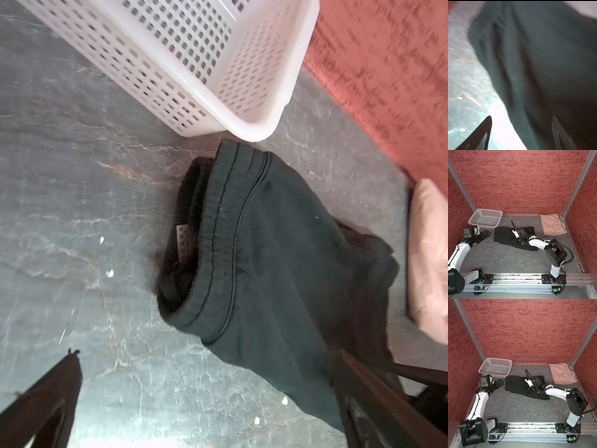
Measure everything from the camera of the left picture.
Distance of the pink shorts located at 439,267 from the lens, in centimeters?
Close to 60.9 cm.

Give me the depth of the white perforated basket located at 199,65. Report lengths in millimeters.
I'd say 300 mm.

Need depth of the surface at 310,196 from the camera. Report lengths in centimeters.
Roughly 30.4 cm from the viewpoint.

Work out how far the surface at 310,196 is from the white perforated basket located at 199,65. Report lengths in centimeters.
I get 19.7 cm.

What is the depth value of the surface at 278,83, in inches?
I'd say 9.0 in.

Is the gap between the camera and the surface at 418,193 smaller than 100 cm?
yes

